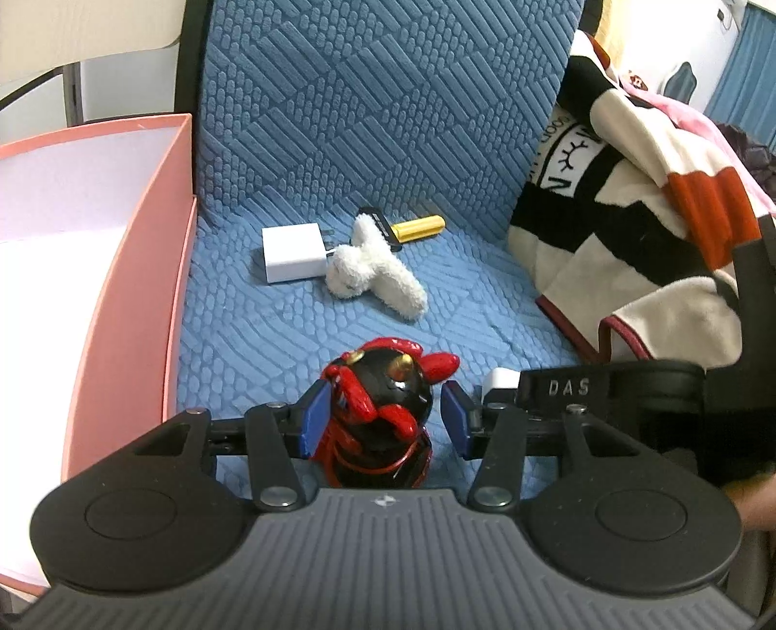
How do I get the blue quilted cushion near (x=408, y=108) to the location of the white charger near (x=295, y=250)? Answer in camera directions: left/right, up/down, forward/back. In mm, please.

left by 96, then down by 144, then back by 21

The white charger wider than 24mm? Return a boolean.

True

